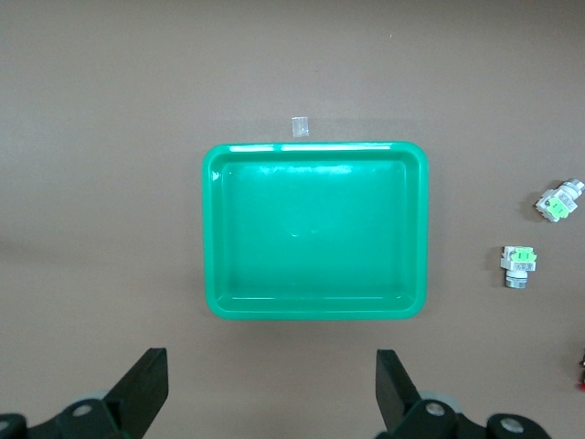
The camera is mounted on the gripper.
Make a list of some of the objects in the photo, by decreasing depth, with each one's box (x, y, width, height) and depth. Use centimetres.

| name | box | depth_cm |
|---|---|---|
| green plastic tray | [202, 142, 226, 177] | 56.2 |
| clear tape piece | [292, 116, 17, 21] | 54.5 |
| white green push-button switch | [501, 246, 36, 42] | 54.1 |
| white green push-button switch | [535, 179, 50, 43] | 53.0 |

